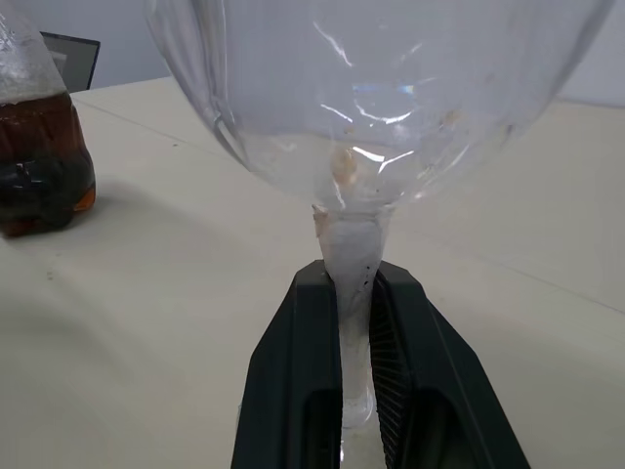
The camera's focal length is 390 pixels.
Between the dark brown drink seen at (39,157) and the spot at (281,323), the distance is 21.1 centimeters.
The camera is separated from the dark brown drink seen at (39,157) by 21.2 centimeters.
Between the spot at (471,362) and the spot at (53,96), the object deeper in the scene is the spot at (53,96).
